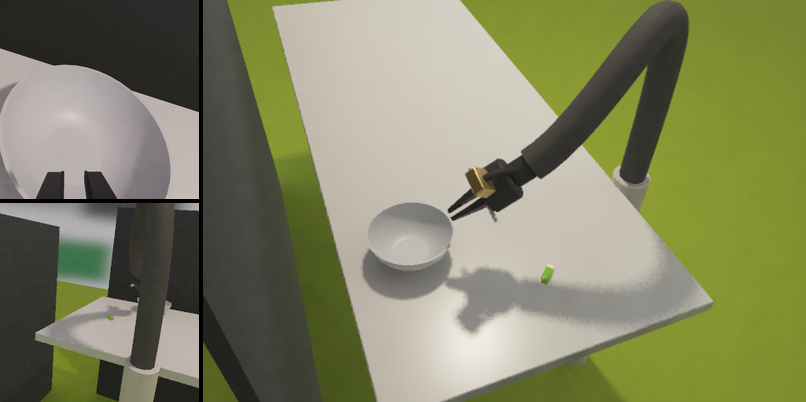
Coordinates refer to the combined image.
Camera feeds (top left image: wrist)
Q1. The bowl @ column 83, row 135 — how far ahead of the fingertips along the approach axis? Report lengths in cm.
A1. 14.8

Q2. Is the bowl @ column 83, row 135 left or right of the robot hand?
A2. right

